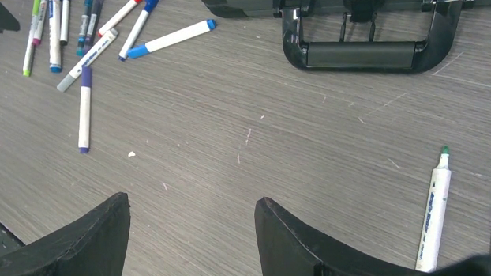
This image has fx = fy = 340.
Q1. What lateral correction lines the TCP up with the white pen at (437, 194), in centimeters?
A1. 19.7cm right

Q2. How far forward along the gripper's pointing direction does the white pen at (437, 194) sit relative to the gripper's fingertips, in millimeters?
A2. approximately 73mm

